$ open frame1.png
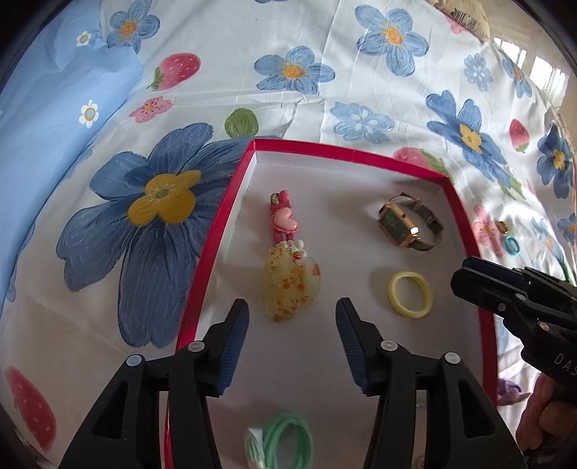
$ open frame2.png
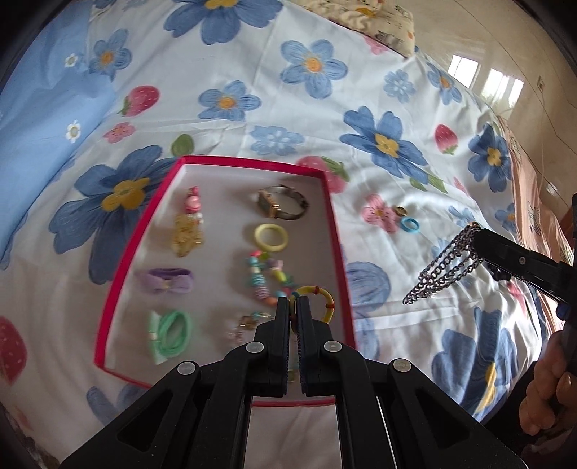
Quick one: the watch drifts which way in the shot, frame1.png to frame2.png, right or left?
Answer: Left.
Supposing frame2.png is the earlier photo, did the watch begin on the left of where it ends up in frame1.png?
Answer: Yes.
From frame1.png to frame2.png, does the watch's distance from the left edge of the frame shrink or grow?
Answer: Shrink.
